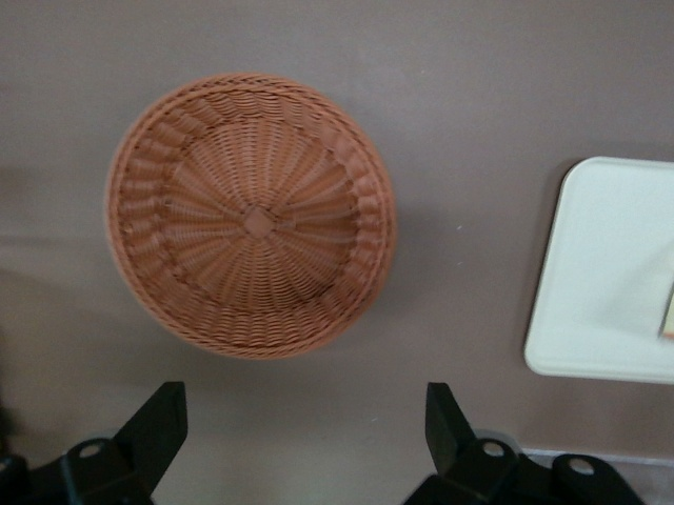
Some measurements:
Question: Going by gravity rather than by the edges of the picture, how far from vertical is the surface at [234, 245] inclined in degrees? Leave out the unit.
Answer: 86

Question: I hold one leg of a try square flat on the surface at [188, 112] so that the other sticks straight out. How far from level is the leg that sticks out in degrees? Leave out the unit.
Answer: 32

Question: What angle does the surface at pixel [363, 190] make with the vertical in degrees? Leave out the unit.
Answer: 34

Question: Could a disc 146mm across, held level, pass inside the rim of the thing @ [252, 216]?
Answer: Yep

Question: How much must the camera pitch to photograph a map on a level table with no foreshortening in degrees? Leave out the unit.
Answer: 15

